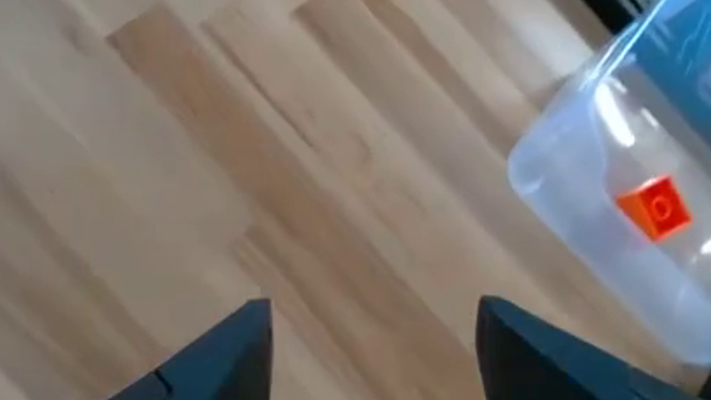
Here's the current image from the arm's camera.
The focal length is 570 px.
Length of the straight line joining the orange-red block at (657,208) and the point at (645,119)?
Approximately 79 mm.
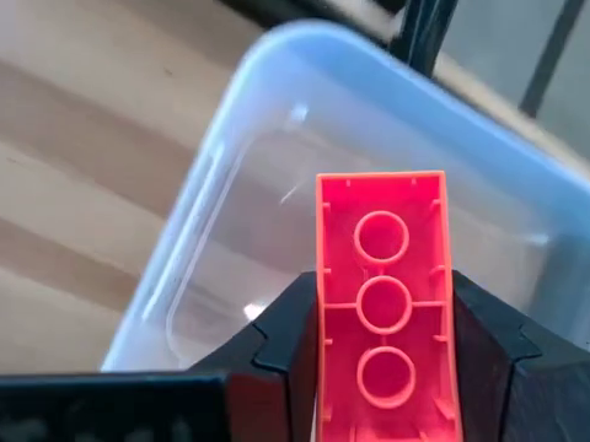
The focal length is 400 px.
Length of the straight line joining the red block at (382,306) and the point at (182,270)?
Approximately 116 mm.
